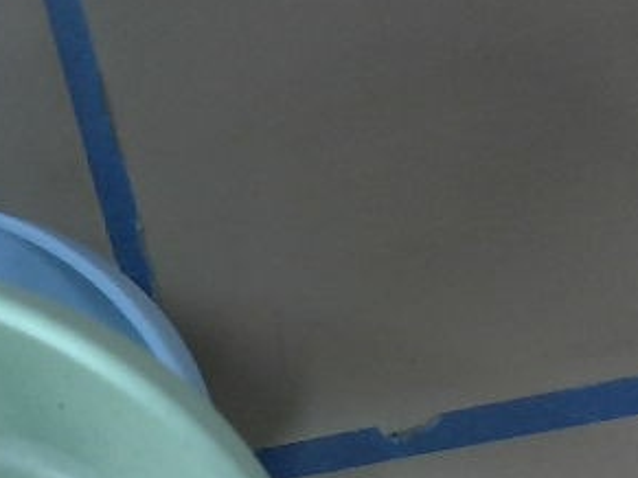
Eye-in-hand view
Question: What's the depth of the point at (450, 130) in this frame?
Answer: The distance between the lens and the point at (450, 130) is 25.8 cm.

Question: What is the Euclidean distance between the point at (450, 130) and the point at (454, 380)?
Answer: The point at (454, 380) lies at a distance from the point at (450, 130) of about 6.3 cm.

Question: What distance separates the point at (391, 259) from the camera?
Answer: Relative to the camera, the point at (391, 259) sits at a depth of 26.3 cm.

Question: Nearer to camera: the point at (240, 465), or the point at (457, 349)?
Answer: In the depth comparison of the point at (240, 465) and the point at (457, 349), the closer one is the point at (240, 465).

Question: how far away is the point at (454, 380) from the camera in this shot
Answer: The image puts the point at (454, 380) at a depth of 26.3 cm.

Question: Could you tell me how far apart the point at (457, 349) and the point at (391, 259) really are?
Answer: Going straight from the point at (457, 349) to the point at (391, 259) covers 2.8 cm.

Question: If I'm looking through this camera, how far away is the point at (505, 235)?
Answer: In camera coordinates, the point at (505, 235) has a depth of 25.8 cm.

